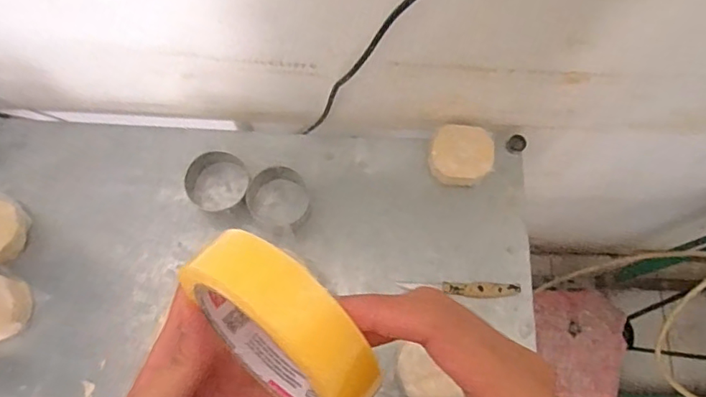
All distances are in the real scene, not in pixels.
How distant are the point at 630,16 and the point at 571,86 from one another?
127 millimetres

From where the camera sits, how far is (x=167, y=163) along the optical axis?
74.5cm

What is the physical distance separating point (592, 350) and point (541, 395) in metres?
1.119

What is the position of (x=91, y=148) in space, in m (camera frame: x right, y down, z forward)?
(-0.359, -0.069, 0.720)

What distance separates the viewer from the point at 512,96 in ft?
2.179

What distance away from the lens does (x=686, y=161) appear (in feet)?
2.639

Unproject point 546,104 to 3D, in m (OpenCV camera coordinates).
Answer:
(0.252, -0.122, 0.678)

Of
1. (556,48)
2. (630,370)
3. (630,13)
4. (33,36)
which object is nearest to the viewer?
(630,13)

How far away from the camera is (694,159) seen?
2.612 feet

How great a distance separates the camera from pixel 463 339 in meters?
0.194

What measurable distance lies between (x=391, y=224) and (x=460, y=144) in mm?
144

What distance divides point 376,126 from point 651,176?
1.573ft

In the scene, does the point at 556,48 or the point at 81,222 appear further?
the point at 81,222

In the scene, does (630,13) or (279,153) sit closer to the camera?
(630,13)

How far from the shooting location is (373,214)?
0.732m

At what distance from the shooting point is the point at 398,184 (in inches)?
29.01

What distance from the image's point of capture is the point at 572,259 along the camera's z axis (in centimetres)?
140.9

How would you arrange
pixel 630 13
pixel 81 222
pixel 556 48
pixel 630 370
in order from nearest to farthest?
pixel 630 13 < pixel 556 48 < pixel 81 222 < pixel 630 370

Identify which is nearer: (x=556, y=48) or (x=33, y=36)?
(x=556, y=48)

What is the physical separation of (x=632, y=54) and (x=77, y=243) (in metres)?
0.723

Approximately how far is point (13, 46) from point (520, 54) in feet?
2.022

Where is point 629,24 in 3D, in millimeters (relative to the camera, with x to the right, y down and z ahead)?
(277, -174, 523)

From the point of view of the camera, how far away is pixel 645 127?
2.348 ft
